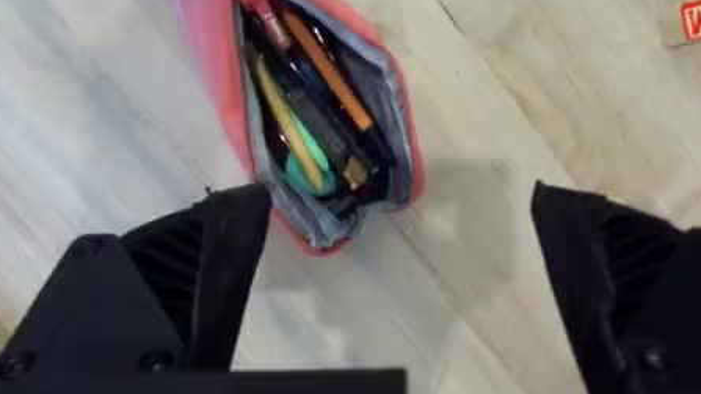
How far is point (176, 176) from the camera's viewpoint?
43.2cm

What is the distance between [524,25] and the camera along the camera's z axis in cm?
43.5

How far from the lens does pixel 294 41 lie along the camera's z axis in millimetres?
388

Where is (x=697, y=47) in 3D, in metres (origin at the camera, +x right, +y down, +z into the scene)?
(0.285, -0.122, 0.444)

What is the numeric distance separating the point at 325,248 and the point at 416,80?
0.152m

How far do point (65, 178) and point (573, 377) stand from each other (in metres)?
0.418

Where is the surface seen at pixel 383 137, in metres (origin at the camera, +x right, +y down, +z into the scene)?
(0.023, -0.041, 0.392)

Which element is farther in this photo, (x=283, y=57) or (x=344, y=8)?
(x=283, y=57)

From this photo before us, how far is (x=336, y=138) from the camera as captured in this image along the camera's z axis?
40.5 cm

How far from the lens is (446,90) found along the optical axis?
17.17 inches

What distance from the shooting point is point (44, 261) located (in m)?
0.433

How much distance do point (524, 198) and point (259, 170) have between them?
0.720 ft

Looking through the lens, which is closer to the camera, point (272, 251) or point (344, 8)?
point (344, 8)

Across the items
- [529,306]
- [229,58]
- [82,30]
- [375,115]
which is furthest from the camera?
[529,306]

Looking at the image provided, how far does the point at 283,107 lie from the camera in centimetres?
39.6

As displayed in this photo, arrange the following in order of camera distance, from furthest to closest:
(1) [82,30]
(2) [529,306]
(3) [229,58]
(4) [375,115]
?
(2) [529,306]
(1) [82,30]
(4) [375,115]
(3) [229,58]

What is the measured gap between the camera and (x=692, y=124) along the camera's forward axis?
450mm

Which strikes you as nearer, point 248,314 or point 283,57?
point 283,57

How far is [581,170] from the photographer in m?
0.449

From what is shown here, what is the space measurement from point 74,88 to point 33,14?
0.189 feet

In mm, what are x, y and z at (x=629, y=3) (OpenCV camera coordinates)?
(225, -156, 438)

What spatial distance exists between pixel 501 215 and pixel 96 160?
304mm

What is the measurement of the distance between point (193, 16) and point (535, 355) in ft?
1.178
